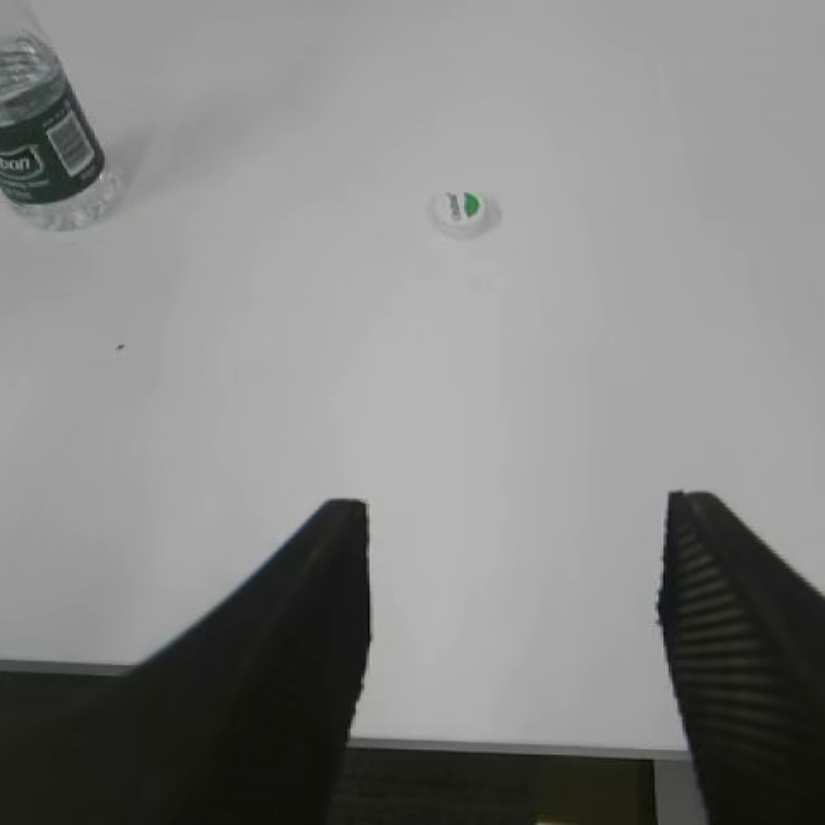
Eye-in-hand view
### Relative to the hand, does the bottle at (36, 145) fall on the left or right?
left

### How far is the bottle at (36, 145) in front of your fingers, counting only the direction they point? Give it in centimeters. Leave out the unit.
35.1

